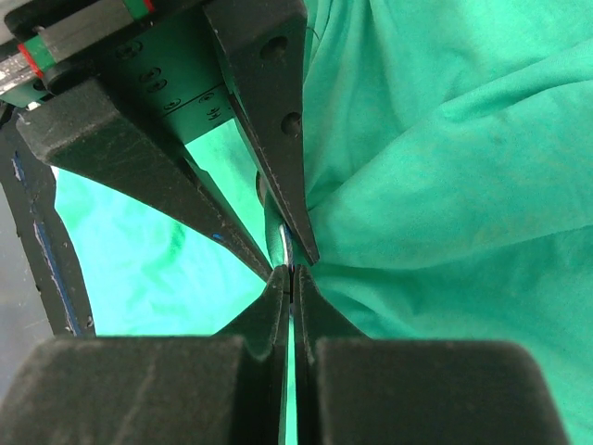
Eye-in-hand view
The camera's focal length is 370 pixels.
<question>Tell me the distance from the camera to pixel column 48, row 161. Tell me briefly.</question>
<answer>About 8.1 centimetres.</answer>
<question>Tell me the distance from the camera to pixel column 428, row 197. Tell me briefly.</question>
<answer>About 16.1 centimetres.</answer>
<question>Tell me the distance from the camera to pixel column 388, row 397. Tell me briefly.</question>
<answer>About 3.1 centimetres.</answer>
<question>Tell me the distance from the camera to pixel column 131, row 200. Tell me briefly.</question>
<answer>About 31.0 centimetres.</answer>
